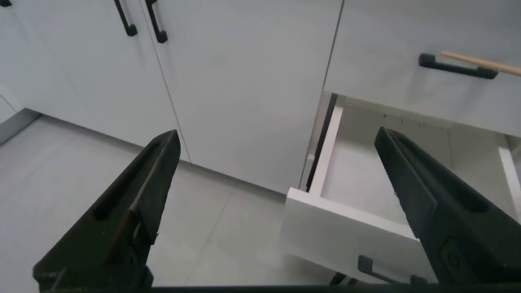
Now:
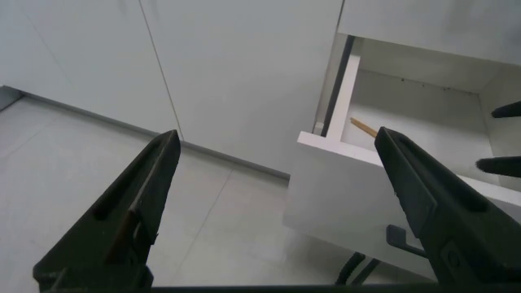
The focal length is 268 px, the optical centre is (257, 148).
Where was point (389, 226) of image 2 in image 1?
[360, 256]
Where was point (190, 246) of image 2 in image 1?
[198, 258]
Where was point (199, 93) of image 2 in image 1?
[205, 126]
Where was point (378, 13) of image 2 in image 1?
[356, 79]
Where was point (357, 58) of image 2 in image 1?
[341, 108]
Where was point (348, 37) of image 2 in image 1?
[332, 94]
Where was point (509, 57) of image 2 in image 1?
[459, 118]
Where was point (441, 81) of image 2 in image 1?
[417, 118]
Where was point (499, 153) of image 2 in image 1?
hidden
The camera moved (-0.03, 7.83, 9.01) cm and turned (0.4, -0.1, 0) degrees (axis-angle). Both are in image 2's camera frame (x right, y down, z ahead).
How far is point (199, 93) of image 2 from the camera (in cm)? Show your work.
In image 1: (205, 126)
Lens distortion: small
With the camera's turn undone = (205, 126) rotated by (-0.4, 0.1, 0) degrees = (206, 128)
Parallax in y = 128 − 93 = 35 px
Pixels from centre = 128 − 148 = -20 px
Depth = (focal length × move down − pixels from centre × move ahead) / parallax = (268 × 7.83 − (-20) × 9.01) / 35 = (2098.44 − (-180.2)) / 35 = 2278.64 / 35 = 65.1 cm
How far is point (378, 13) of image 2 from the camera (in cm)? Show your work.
In image 1: (356, 79)
Lens distortion: small
With the camera's turn undone = (356, 79) rotated by (-0.4, 0.1, 0) degrees = (356, 81)
Parallax in y = 81 − 13 = 68 px
Pixels from centre = 81 − 148 = -67 px
Depth = (focal length × move down − pixels from centre × move ahead) / parallax = (268 × 7.83 − (-67) × 9.01) / 68 = (2098.44 − (-603.67)) / 68 = 2702.11 / 68 = 39.7 cm
